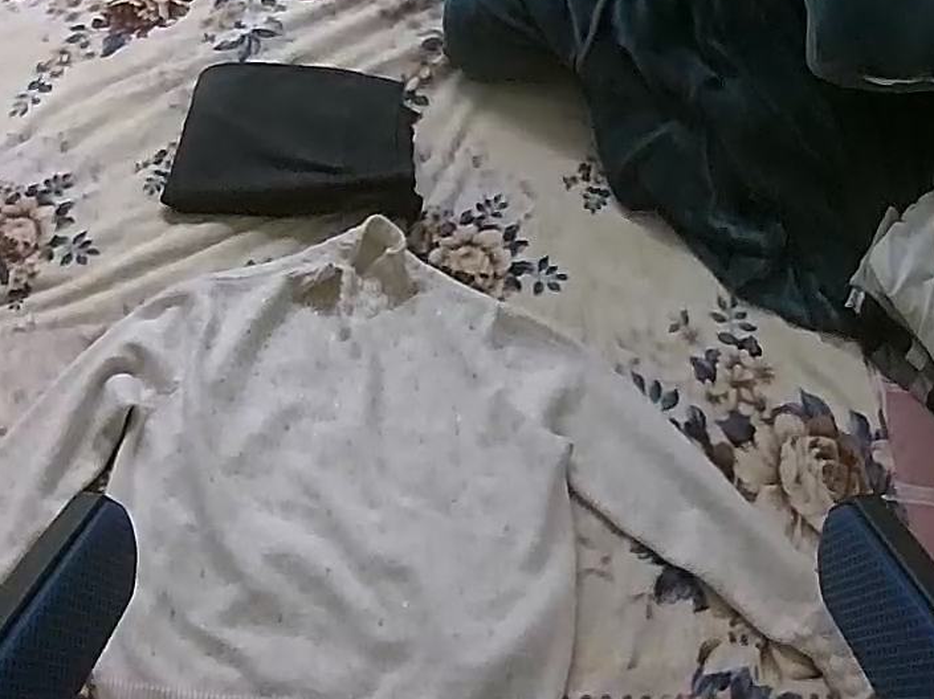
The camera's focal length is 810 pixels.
Is the width of the dark garment near (273, 139) above 20 cm? -> Yes
Which one is closer up, the dark garment near (273, 139) or the white garment near (354, 444)? -> white garment
